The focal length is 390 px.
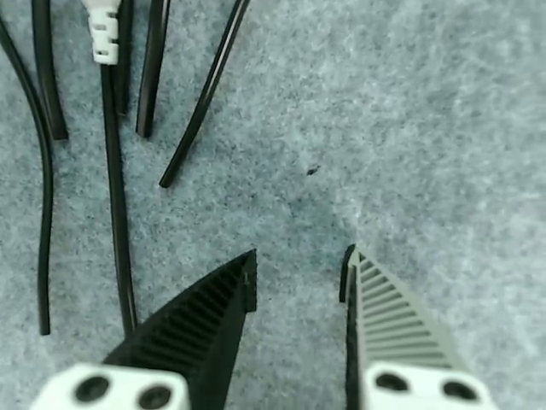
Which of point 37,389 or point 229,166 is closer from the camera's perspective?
point 229,166

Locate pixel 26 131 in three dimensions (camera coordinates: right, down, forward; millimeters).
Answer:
(-82, -24, 134)

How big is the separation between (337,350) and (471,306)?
0.143 feet

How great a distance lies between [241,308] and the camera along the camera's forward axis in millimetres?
117

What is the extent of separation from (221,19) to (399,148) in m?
0.065

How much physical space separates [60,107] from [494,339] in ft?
0.512

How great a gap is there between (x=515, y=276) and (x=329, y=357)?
6.2 centimetres

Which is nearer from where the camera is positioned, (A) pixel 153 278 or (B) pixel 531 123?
(B) pixel 531 123

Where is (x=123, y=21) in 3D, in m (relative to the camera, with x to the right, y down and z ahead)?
(-0.043, -0.054, 0.117)

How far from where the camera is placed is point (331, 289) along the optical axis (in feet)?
0.408

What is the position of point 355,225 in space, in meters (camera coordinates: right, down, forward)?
(0.027, 0.008, 0.119)

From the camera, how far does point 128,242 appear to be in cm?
13.3

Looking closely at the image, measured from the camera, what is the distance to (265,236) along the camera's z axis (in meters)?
0.125

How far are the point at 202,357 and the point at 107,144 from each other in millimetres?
76

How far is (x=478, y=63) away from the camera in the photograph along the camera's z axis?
10.6 cm

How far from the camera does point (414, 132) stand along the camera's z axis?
11.2 centimetres

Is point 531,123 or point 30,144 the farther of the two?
point 30,144

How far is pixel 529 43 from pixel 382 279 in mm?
75

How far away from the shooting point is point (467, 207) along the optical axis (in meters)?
0.113

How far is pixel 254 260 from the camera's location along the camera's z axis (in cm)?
12.4

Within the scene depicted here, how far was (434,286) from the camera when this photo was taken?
119 mm
